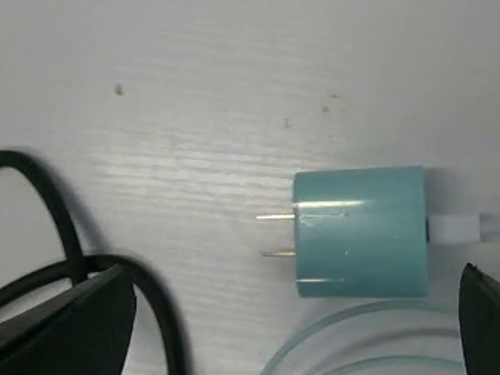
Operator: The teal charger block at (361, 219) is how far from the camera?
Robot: I'd say 186 mm.
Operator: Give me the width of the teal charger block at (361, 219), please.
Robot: Around 41 mm, I'd say.
